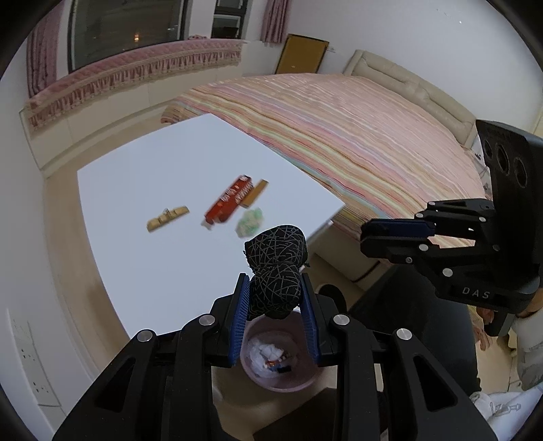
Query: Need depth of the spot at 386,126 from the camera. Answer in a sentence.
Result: It's 84.7 centimeters away.
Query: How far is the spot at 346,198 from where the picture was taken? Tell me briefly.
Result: Roughly 50.3 centimeters from the viewpoint.
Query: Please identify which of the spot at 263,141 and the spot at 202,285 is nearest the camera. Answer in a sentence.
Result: It's the spot at 202,285.
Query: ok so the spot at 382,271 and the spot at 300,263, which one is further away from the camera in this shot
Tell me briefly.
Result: The spot at 382,271.
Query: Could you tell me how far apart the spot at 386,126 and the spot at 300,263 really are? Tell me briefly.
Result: Just about 105.9 centimeters.
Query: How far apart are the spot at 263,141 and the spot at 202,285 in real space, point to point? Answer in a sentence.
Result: It comes to 51.1 centimeters.
